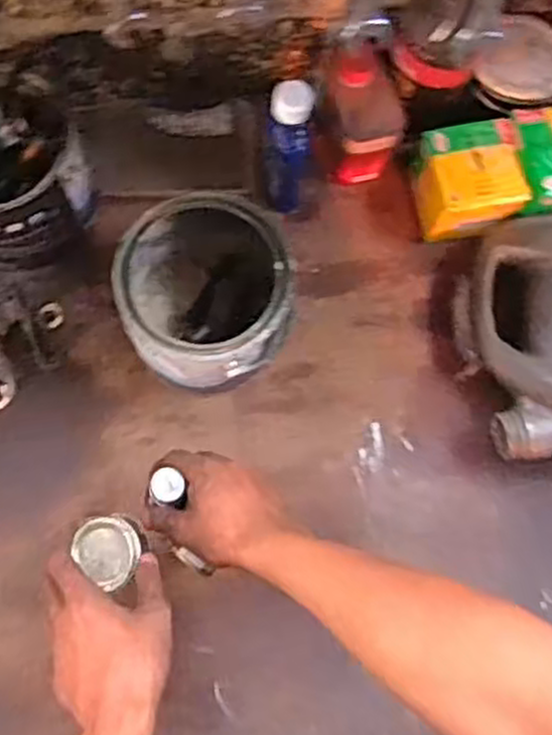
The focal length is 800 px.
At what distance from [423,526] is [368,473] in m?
0.068

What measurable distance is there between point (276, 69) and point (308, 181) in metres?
0.127

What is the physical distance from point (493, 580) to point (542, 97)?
0.469m

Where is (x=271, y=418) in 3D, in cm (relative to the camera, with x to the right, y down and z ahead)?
(-0.5, 4.3, 80.1)

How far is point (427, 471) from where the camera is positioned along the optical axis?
0.806m

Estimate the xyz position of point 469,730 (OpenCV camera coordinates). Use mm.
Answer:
(94, 170, 435)

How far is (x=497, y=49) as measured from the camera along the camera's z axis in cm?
75.4

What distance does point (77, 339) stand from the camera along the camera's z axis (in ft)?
2.686

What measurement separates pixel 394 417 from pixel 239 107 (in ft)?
1.200

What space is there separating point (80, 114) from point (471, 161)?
1.399 ft

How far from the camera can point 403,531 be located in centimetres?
78.9

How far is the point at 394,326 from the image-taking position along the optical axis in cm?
84.1

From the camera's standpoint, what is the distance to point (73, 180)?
72.3 cm

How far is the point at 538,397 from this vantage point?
2.474 ft

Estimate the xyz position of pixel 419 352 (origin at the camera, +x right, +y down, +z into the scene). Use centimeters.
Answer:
(14.7, -2.1, 83.8)

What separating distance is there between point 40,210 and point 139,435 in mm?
229

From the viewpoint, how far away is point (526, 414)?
0.753 meters

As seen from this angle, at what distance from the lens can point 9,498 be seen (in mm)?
790
